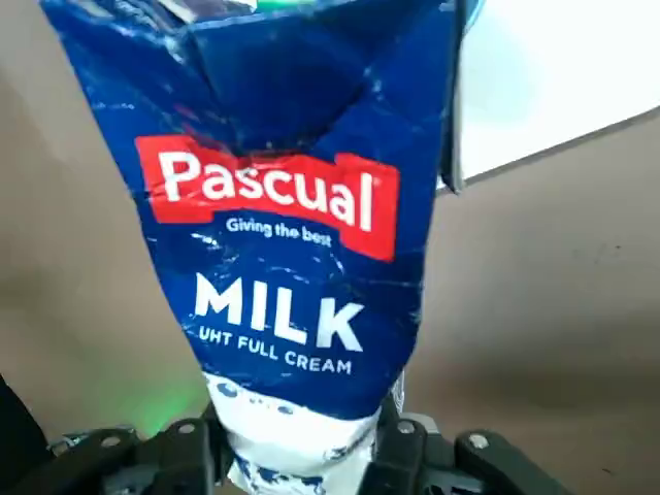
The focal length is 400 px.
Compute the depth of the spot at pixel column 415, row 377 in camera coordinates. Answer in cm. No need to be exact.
39 cm
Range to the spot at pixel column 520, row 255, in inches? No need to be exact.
13 in
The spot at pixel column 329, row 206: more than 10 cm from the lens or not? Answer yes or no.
no
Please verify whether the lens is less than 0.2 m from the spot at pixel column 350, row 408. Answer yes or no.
yes
